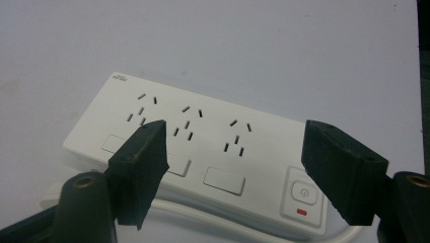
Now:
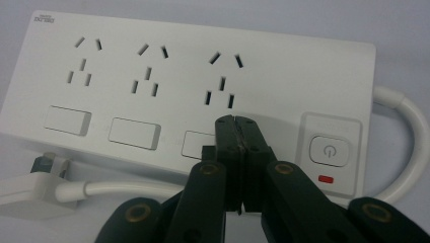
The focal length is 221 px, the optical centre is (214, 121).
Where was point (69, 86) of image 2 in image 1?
[127, 123]
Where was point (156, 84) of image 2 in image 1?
[191, 133]
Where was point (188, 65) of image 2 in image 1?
[215, 124]
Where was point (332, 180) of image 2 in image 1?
[305, 213]
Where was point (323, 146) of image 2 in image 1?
[300, 189]
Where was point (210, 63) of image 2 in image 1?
[230, 125]
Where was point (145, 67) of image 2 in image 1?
[185, 120]
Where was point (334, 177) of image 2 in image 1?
[307, 211]
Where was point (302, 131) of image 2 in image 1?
[287, 177]
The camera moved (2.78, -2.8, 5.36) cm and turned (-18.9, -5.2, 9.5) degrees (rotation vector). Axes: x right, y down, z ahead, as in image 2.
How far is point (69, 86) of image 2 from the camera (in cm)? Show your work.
In image 1: (127, 123)
Lens distortion: small
Corrected for the turn = (127, 123) rotated by (18.9, 5.2, -9.5) degrees = (142, 62)
Disparity in x = 142 − 69 = 73 px
Pixels from centre = 142 − 214 = -72 px
Depth = (focal length × move right − pixels from centre × move ahead) / disparity = (221 × 2.78 − (-72) × 5.36) / 73 = (614.38 − (-385.92)) / 73 = 1000.3 / 73 = 13.7 cm
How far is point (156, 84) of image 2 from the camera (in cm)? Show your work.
In image 1: (191, 133)
Lens distortion: small
Corrected for the turn = (191, 133) rotated by (18.9, 5.2, -9.5) degrees = (207, 61)
Disparity in x = 207 − 156 = 51 px
Pixels from centre = 207 − 214 = -7 px
Depth = (focal length × move right − pixels from centre × move ahead) / disparity = (221 × 2.78 − (-7) × 5.36) / 51 = (614.38 − (-37.52)) / 51 = 651.9 / 51 = 12.8 cm
